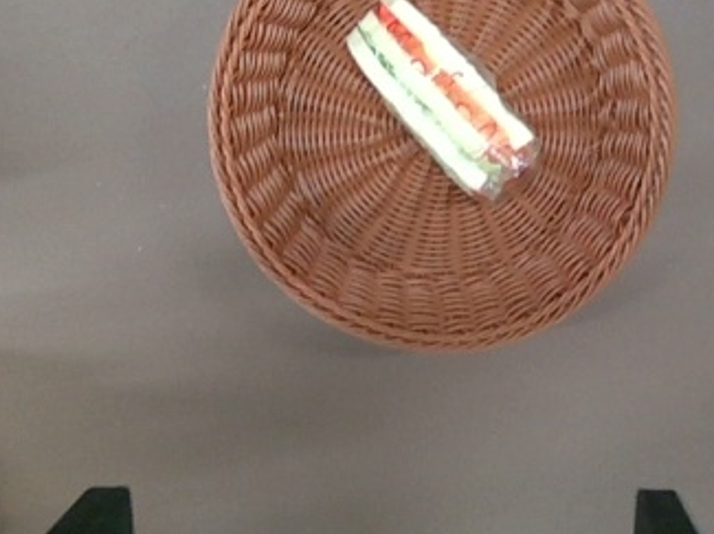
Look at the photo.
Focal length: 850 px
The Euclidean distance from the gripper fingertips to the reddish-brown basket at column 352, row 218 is 0.436 m.
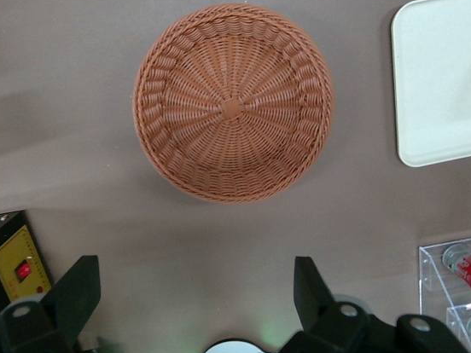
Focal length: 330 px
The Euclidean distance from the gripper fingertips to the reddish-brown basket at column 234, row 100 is 0.386 m.
